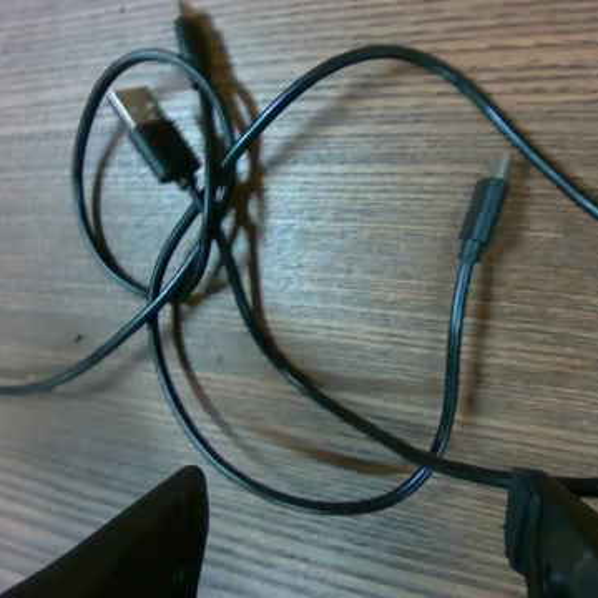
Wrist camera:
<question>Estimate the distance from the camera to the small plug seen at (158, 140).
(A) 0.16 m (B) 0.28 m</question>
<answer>(A) 0.16 m</answer>
